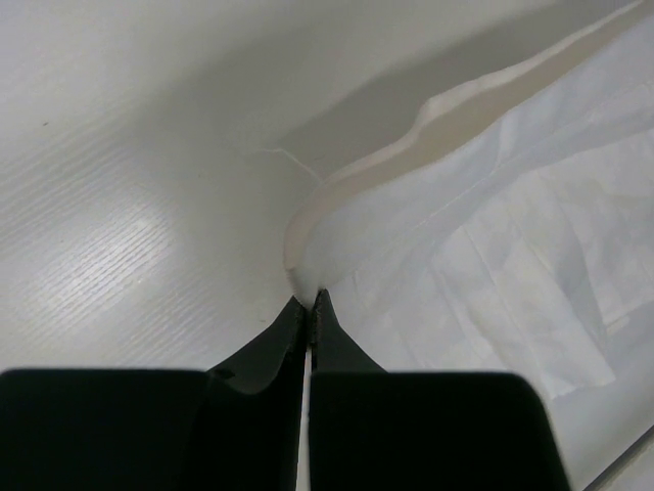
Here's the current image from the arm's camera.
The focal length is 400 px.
Seen from the camera, the point at (162, 101) lies at a depth of 0.234 meters.
Of the point at (168, 45) and the point at (632, 333), the one farther from the camera is the point at (632, 333).
From where the picture was taken, the point at (193, 67) is about 0.235 meters away.
